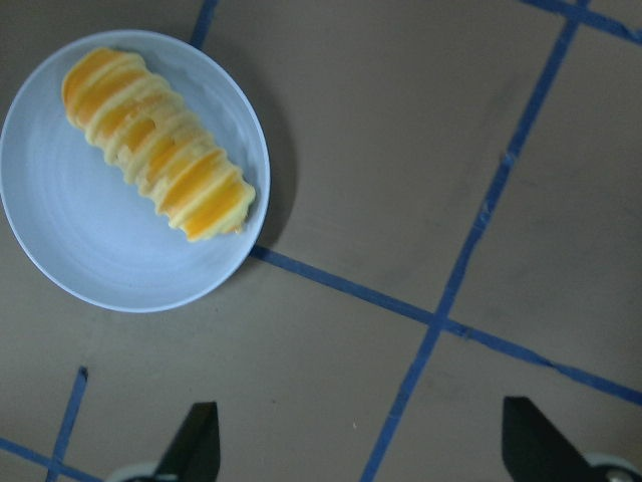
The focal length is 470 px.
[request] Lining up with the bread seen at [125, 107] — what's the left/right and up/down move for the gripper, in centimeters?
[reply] left by 14.1, then up by 12.8
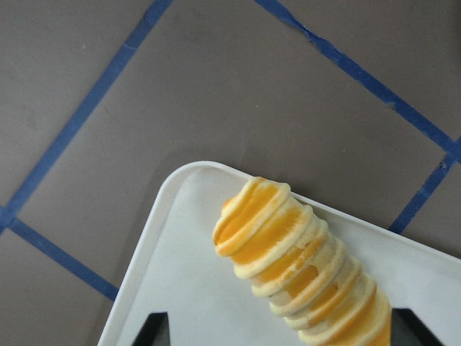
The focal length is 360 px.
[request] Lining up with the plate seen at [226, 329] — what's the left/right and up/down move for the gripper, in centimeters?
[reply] left by 3.0, then down by 5.9
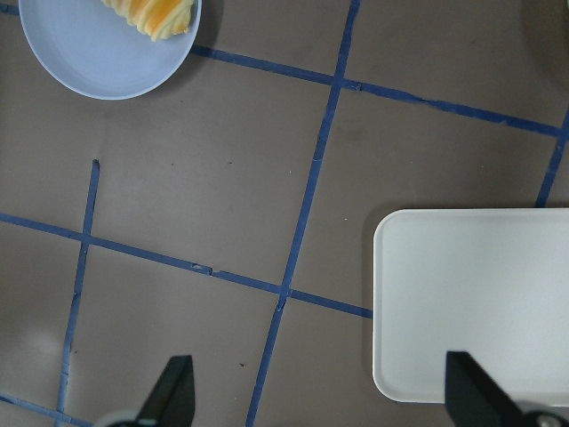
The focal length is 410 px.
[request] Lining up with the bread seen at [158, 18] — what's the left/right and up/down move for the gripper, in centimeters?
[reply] left by 13.9, then up by 22.1
